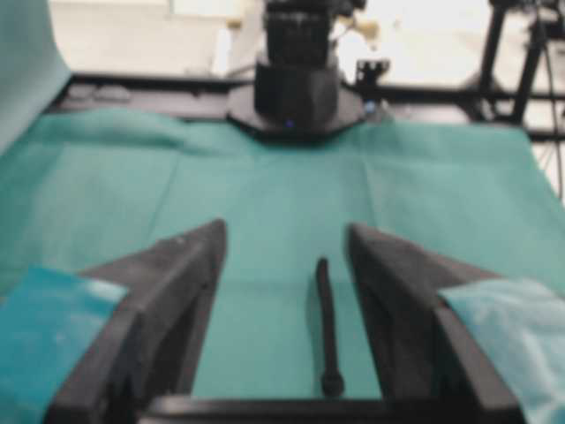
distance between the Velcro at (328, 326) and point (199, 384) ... 4.2 in
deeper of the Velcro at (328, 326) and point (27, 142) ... point (27, 142)
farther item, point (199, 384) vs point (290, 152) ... point (290, 152)
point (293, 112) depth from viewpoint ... 30.8 in
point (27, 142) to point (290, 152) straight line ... 13.6 in
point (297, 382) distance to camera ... 15.5 in
